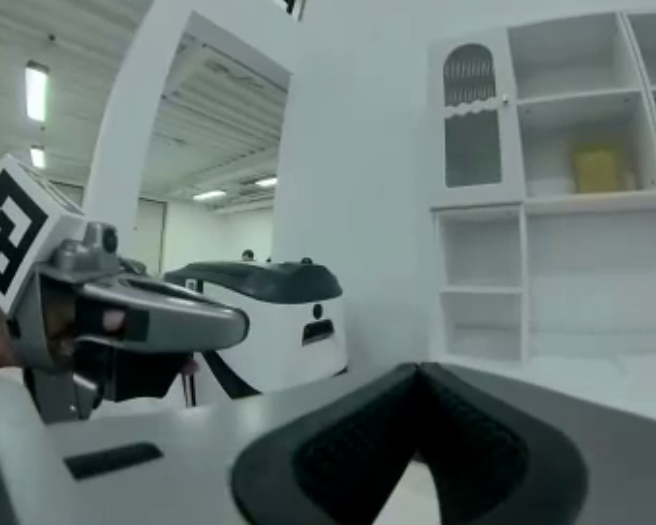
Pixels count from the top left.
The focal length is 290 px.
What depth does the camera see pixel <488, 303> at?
about 0.95 m

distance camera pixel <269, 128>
about 3.27 m

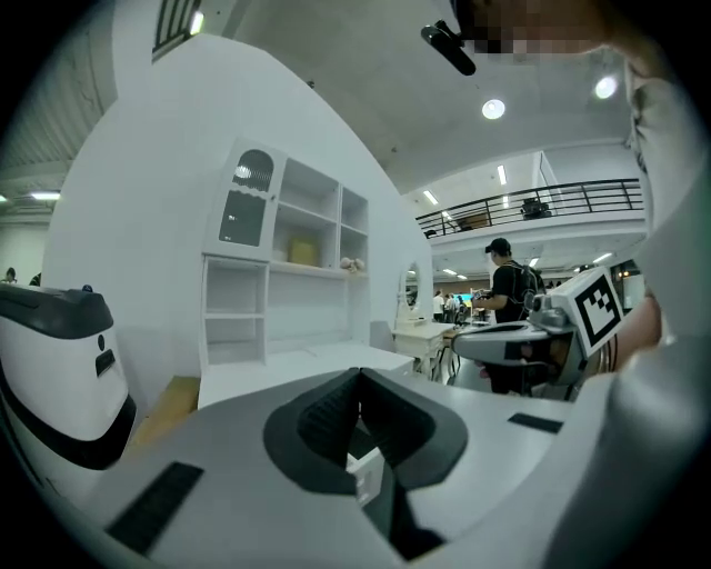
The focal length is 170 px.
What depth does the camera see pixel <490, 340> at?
about 0.14 m

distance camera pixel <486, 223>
about 3.23 m

